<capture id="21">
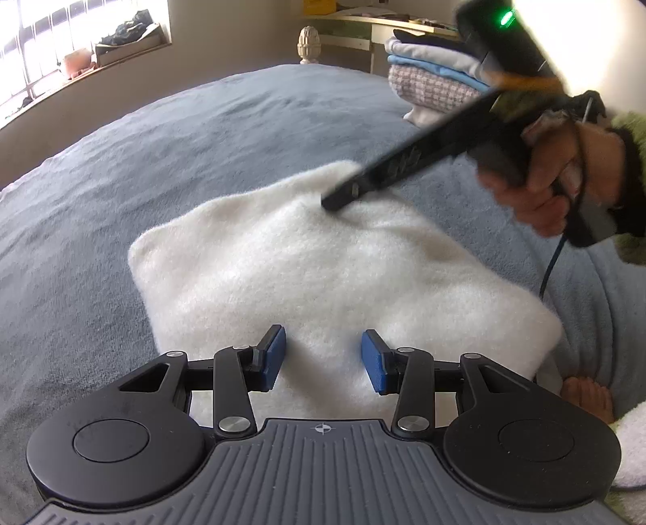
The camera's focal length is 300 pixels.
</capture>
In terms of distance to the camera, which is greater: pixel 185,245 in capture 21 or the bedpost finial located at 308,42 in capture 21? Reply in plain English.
The bedpost finial located at 308,42 in capture 21 lies farther out.
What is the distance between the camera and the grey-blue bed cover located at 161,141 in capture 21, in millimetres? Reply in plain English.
456 millimeters, roughly.
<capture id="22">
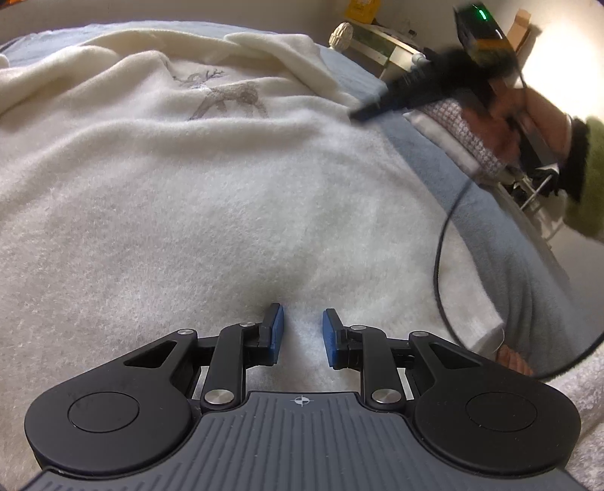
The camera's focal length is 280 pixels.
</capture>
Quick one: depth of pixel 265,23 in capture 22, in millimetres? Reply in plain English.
Looks like 1217 millimeters.
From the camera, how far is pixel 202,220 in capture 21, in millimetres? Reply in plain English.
241 millimeters.
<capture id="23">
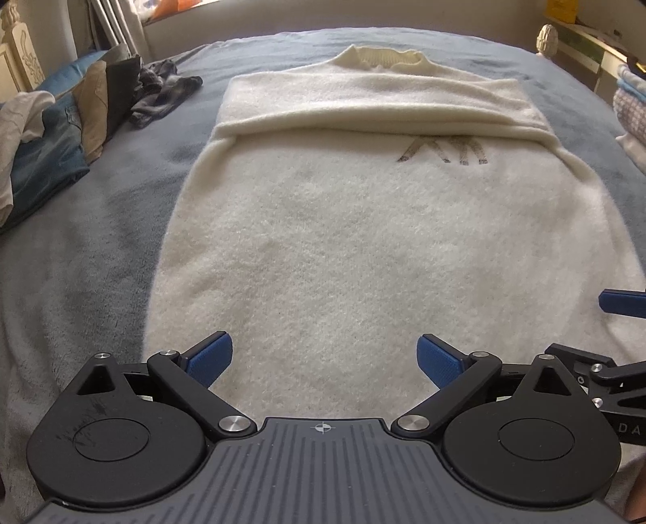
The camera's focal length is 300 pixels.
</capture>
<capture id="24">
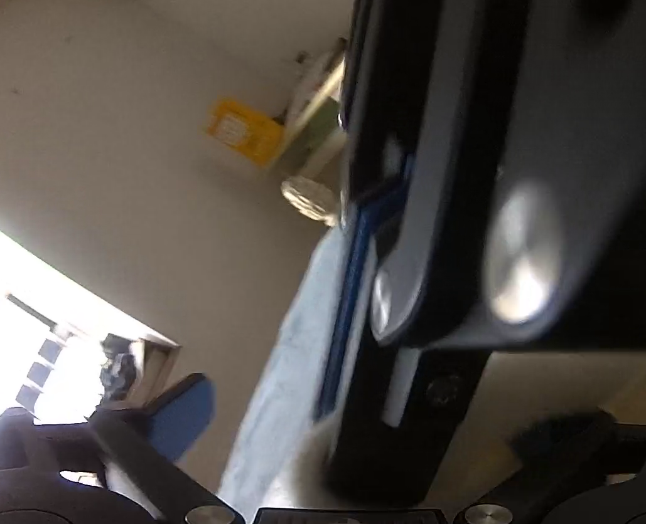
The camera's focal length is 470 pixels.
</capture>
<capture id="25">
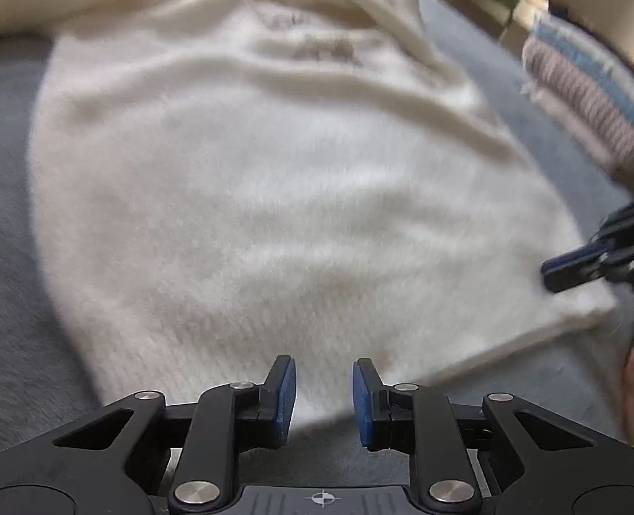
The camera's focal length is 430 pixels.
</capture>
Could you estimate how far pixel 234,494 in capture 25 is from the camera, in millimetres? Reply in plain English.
It's roughly 63 millimeters from the lens.
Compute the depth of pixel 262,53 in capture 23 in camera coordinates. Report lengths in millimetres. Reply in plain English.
It's about 553 millimeters away.
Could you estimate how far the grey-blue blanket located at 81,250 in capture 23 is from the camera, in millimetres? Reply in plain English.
240 millimeters or so.
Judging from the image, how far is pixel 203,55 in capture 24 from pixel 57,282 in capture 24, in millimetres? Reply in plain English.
Somewhere around 1179 millimeters.
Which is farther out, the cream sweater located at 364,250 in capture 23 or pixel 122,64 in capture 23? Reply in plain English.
The more distant is pixel 122,64 in capture 23.
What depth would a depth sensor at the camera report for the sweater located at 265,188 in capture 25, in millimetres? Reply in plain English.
Approximately 249 millimeters.
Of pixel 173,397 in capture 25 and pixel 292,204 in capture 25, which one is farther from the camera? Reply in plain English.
Farther: pixel 292,204 in capture 25
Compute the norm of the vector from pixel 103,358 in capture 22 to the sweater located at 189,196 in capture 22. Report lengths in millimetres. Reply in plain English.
About 115 millimeters apart.
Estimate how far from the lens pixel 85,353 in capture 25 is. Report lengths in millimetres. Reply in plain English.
Pixel 85,353 in capture 25 sits about 155 millimeters away.
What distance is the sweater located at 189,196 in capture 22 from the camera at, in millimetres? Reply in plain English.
About 175 millimeters from the camera.
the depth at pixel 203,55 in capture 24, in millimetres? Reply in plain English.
I'd estimate 1972 millimeters.
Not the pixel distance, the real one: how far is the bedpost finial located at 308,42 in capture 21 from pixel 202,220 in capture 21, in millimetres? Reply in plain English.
My estimate is 964 millimeters.
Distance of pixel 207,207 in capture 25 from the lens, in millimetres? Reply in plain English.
It's roughly 225 millimeters from the lens.
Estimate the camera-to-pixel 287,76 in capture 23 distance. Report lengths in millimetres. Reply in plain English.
I'd say 360 millimeters.
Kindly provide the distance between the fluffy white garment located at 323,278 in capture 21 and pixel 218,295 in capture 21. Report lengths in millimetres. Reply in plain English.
Just about 67 millimeters.
